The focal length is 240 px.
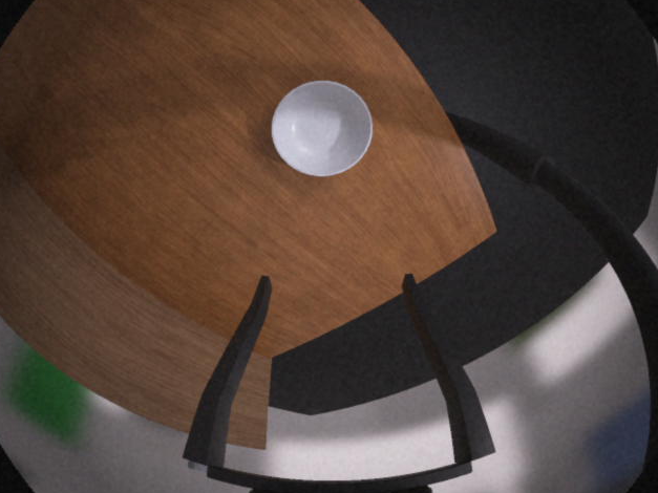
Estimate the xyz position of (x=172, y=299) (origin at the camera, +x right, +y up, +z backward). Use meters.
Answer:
(-0.451, -0.152, -0.578)

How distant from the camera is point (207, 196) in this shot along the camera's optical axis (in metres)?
0.397

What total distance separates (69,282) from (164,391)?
1.258ft

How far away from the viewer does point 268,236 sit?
0.461 metres

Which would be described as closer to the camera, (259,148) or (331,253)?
(259,148)

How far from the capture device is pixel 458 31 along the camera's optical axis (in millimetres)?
771

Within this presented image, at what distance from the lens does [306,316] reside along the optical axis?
62.9 centimetres

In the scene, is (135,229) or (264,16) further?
(135,229)

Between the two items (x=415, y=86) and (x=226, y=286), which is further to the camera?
(x=226, y=286)

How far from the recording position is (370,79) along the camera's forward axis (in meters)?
0.291

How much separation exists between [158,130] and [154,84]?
0.084 meters

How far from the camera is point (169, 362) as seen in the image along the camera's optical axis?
501mm

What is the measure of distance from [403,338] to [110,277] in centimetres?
269.0

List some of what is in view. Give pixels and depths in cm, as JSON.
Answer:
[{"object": "bowl", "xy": [321, 128], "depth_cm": 33.5}]

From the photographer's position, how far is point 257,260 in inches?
19.62

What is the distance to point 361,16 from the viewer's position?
0.226m

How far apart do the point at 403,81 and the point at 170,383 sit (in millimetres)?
833

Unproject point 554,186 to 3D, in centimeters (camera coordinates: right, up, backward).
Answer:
(44.3, 11.9, -31.1)
